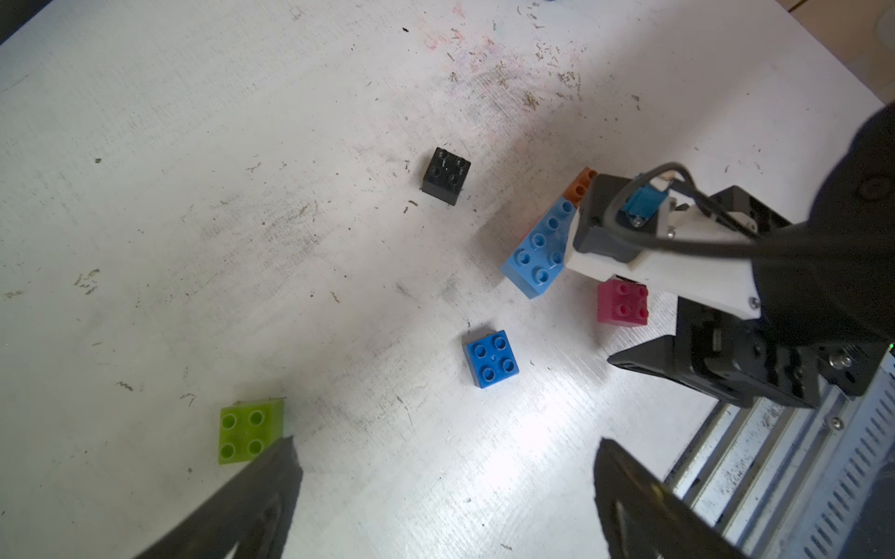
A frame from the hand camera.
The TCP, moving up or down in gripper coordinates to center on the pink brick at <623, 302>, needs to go 4.0 centimeters down.
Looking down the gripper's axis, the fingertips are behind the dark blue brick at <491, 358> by 11.6 centimeters.
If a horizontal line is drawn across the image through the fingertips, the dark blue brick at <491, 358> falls above it.
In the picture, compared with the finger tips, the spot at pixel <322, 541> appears lower.
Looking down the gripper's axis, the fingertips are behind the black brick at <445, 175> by 20.0 centimeters.
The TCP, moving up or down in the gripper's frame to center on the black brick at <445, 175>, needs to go 4.4 centimeters up.
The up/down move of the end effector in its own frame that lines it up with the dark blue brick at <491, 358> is 6.3 centimeters down.
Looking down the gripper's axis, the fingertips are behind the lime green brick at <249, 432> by 7.2 centimeters.
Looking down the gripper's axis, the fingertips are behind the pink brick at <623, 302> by 15.2 centimeters.
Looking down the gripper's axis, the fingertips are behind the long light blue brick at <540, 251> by 13.1 centimeters.
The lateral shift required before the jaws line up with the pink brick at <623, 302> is 14.2 centimeters to the right.
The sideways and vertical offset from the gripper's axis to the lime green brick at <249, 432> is 12.4 centimeters to the left and 8.1 centimeters down.
